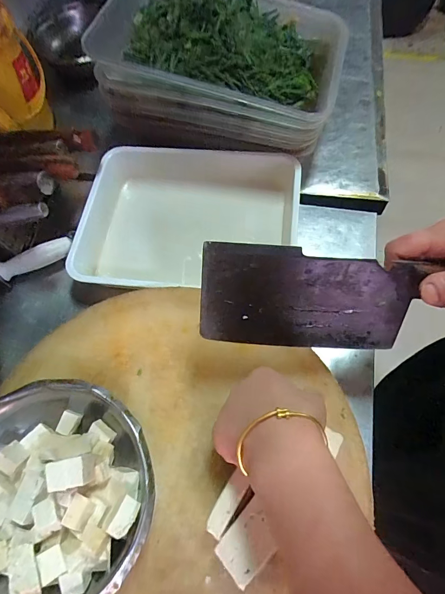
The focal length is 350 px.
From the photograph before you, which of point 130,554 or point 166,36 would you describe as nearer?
point 130,554

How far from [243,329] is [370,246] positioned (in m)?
0.290

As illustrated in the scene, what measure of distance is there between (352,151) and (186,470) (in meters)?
0.541

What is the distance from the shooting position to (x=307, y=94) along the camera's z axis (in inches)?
19.75

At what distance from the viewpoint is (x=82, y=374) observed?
0.400 meters

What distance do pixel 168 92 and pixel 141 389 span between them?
39.3 centimetres

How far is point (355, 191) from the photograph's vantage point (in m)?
0.566

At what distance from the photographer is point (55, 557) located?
0.981ft

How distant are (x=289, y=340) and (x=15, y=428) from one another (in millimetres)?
302

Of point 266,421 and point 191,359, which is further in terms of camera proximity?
point 191,359

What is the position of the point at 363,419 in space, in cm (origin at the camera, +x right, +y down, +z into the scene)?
(16.9, 14.6, 41.9)

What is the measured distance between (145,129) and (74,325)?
0.331 metres

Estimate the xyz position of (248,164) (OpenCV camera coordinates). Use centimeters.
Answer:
(4.0, -20.3, 53.6)

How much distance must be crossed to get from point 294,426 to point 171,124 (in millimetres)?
470

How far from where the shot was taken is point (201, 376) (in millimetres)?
399

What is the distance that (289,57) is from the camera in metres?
0.525

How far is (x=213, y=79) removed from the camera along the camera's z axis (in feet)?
1.617

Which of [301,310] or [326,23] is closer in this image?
[301,310]

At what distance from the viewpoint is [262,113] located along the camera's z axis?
474mm

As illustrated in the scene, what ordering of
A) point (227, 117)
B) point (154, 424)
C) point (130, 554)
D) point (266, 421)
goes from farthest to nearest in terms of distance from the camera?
point (227, 117) > point (154, 424) > point (130, 554) > point (266, 421)

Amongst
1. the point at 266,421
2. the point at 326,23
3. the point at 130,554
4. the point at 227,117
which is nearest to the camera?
the point at 266,421

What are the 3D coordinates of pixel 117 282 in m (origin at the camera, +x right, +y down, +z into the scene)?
(-0.138, -0.019, 0.460)

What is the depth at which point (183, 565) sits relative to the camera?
330 millimetres
